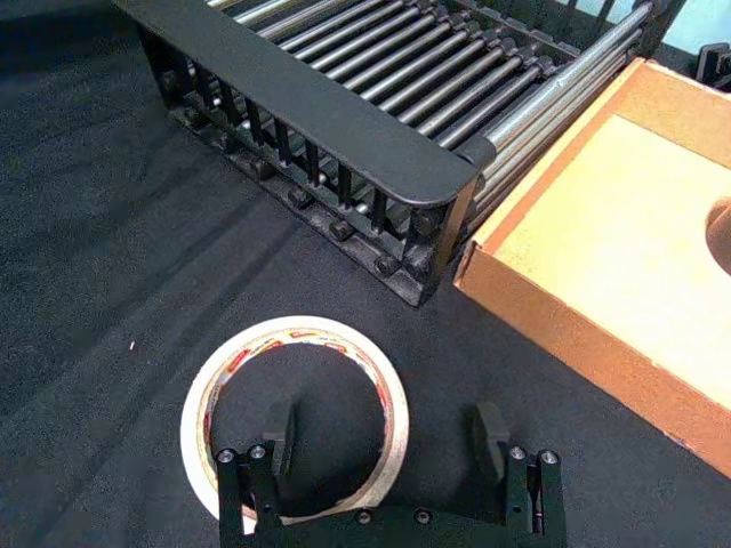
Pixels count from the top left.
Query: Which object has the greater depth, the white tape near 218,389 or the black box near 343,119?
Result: The white tape sits farther back.
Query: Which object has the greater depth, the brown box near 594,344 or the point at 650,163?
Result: The point at 650,163 sits farther back.
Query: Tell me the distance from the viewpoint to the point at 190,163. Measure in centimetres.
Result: About 27.7 centimetres from the camera.
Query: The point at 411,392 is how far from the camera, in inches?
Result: Approximately 8.0 inches.
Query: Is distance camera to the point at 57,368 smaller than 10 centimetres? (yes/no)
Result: no
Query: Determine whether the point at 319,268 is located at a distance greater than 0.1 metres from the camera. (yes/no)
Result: yes
